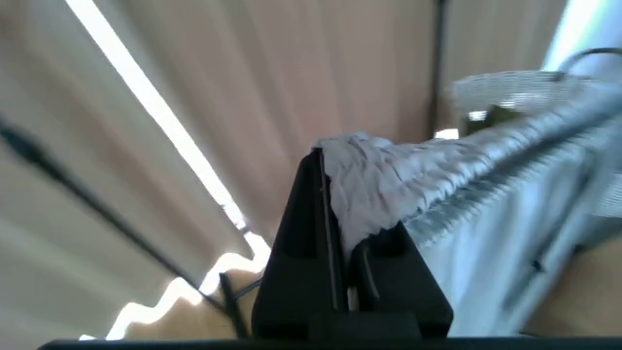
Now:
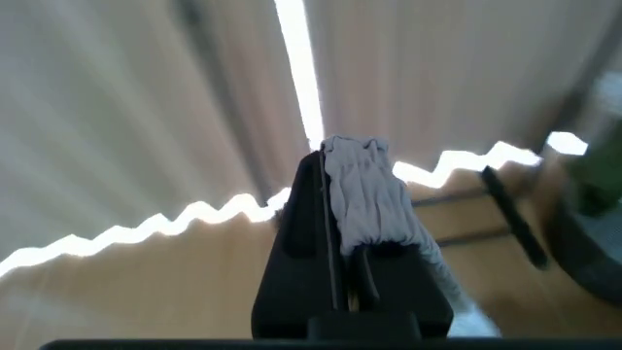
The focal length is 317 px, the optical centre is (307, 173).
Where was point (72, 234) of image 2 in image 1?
out of view
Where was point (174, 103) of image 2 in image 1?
[60, 221]
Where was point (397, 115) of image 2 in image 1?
[297, 159]
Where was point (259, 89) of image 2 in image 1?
[151, 178]
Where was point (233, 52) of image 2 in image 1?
[109, 153]
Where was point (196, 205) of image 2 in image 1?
[129, 308]
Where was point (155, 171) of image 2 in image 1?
[64, 293]
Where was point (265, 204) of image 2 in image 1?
[201, 281]
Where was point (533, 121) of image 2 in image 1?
[417, 126]
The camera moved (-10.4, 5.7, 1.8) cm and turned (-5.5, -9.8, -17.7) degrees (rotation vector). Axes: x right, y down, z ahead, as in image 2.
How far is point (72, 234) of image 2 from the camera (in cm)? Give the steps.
Match in image 1: out of view, so can't triangulate
Depth by eye ≈ 125.2 cm
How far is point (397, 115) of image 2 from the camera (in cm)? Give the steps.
Match in image 1: (297, 159)
Lens distortion: small
Without the rotation = (297, 159) rotated by (5.5, 9.8, 17.7) degrees = (360, 134)
Parallax in x = 360 - 397 = -37 px
Pixels from centre = 360 - 307 = 53 px
Depth = (focal length × move right - pixels from centre × move ahead) / parallax = (317 × (-10.4) - 53 × 1.8) / (-37) = (-3296.8 - 95.4) / (-37) = -3392.2 / (-37) = 91.7 cm
